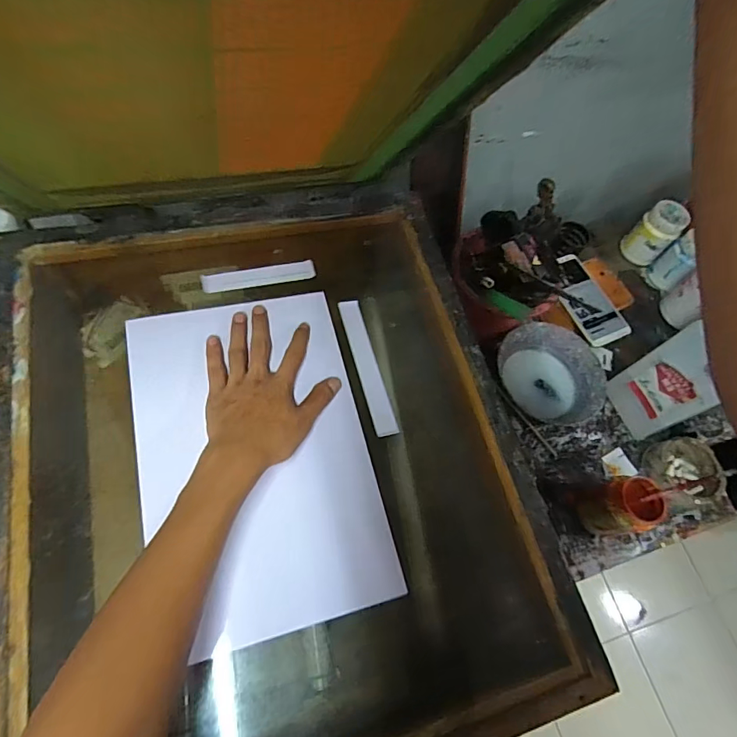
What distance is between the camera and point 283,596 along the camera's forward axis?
410 millimetres

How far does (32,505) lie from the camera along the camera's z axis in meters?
0.410

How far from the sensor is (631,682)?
126.0 cm

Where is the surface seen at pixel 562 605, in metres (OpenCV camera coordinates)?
(0.183, 0.224, 0.438)

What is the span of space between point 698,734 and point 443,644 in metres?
1.275

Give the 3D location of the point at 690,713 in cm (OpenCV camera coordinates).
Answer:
(86.7, 93.0, 124.9)

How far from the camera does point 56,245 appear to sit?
20.06 inches

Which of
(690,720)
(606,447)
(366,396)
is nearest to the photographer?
(366,396)

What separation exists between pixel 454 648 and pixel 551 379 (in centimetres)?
39.4

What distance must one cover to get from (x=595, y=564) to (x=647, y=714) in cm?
101.4

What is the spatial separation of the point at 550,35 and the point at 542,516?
405 mm

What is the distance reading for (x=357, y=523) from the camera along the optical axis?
44.0 centimetres

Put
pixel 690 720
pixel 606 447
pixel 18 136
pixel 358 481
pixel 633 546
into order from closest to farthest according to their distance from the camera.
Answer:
pixel 18 136 < pixel 358 481 < pixel 633 546 < pixel 606 447 < pixel 690 720

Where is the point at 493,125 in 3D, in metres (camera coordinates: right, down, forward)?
(0.194, -0.376, 0.717)

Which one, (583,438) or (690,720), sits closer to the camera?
(583,438)

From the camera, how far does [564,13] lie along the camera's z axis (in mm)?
241

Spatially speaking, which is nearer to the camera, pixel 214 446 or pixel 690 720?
pixel 214 446

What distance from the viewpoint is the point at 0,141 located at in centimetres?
28.7

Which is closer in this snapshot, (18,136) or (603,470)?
(18,136)

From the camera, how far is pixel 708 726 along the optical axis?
120.4 centimetres

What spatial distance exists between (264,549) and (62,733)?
0.193 meters

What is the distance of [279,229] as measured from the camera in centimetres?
57.9

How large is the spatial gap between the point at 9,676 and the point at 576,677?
46.5 centimetres
